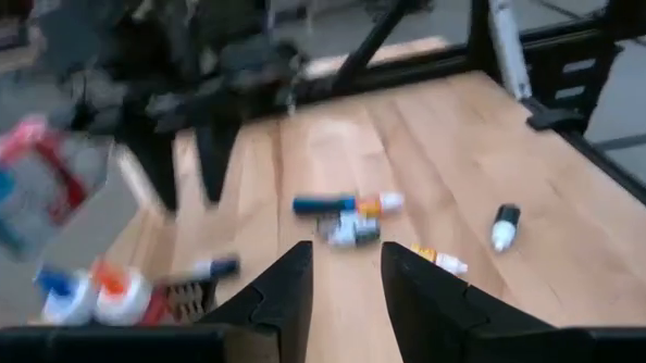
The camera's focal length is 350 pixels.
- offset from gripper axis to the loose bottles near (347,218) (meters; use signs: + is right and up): 0.019, -0.081
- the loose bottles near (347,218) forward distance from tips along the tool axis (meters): 0.222
